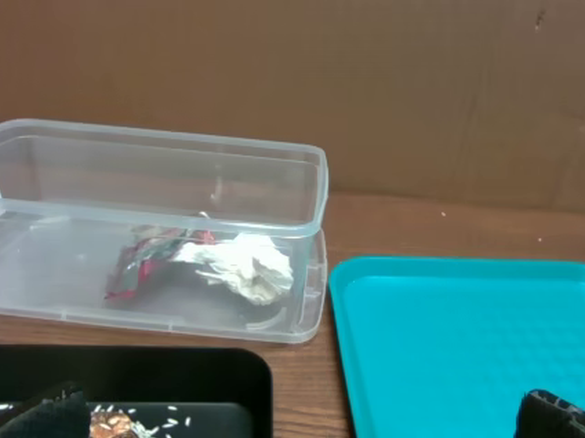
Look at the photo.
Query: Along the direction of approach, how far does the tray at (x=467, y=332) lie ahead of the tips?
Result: About 234 millimeters
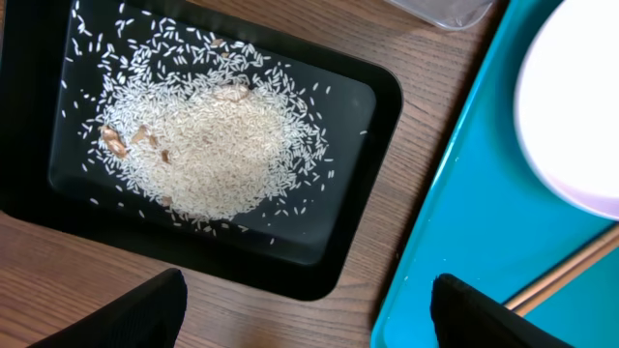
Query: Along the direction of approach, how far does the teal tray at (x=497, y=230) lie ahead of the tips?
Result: About 154 millimeters
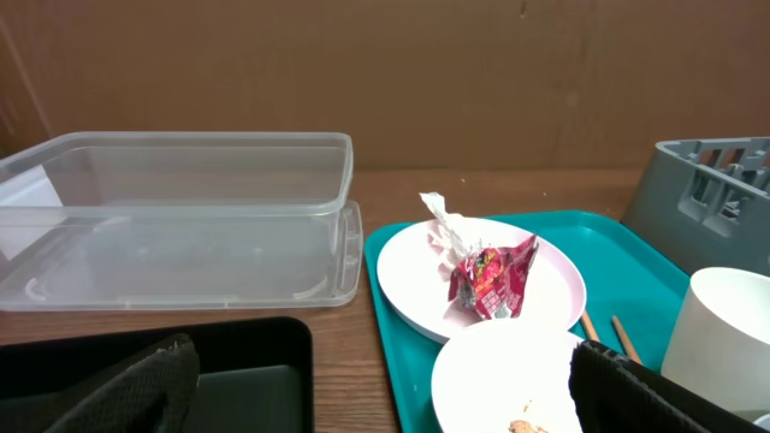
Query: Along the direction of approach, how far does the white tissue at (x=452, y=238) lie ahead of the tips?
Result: About 278 millimeters
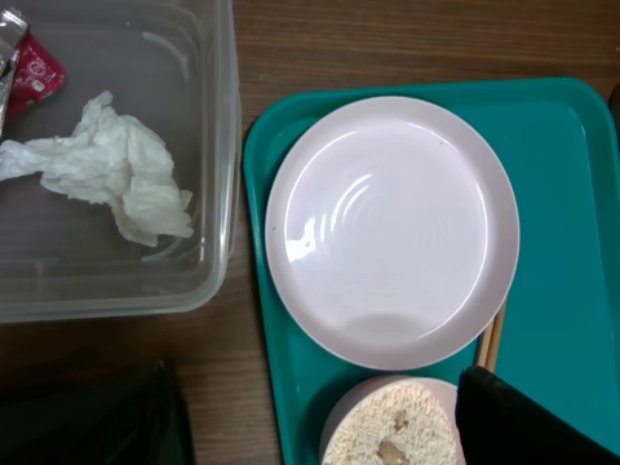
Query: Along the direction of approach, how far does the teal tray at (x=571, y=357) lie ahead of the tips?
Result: About 192 millimeters
